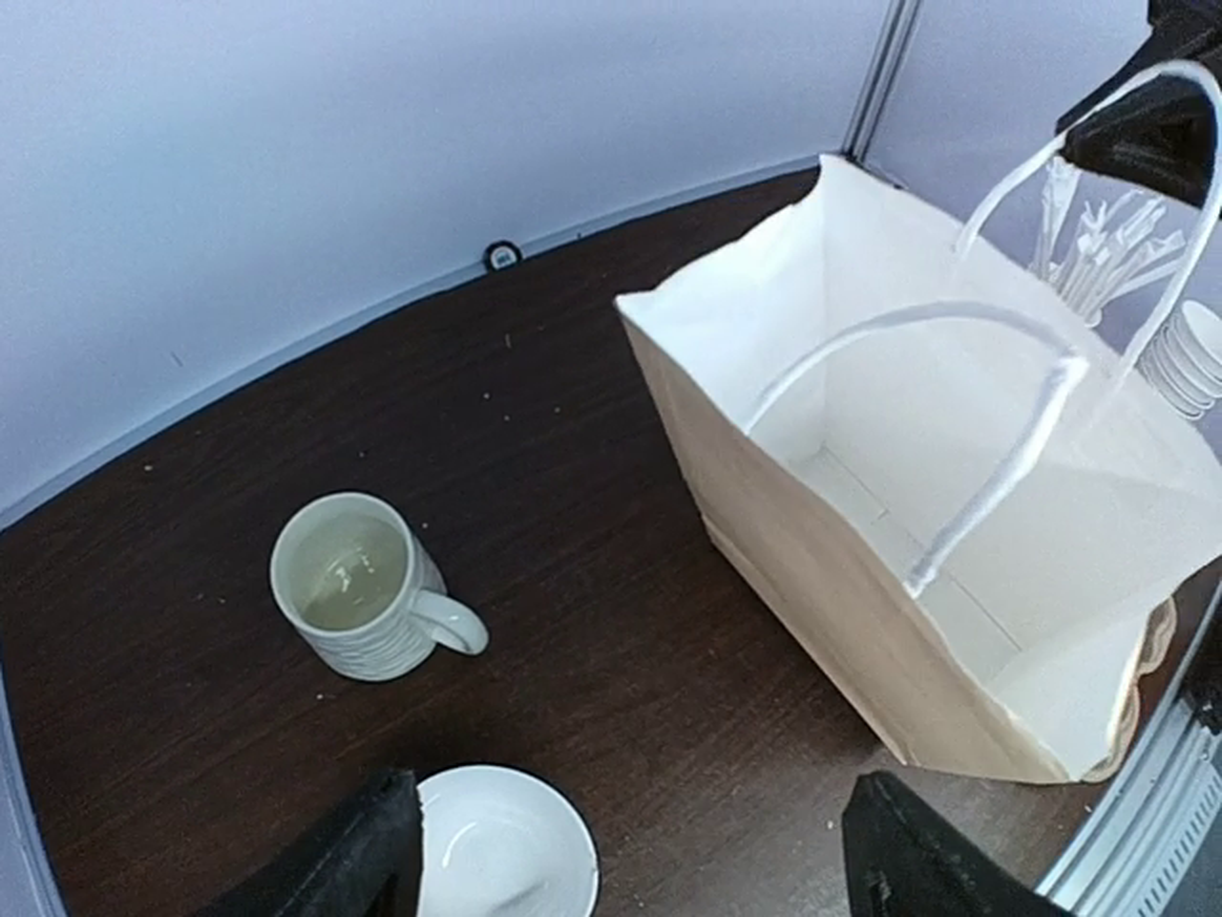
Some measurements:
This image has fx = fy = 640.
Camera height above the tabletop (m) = 0.415
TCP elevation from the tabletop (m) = 0.308
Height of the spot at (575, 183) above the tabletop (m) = 0.042
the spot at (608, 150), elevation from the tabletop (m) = 0.071
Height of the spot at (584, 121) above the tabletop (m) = 0.113
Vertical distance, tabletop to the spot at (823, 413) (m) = 0.077
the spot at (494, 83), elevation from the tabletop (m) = 0.177
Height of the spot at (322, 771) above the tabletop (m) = 0.000
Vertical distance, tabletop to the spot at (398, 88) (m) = 0.196
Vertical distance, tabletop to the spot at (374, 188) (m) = 0.111
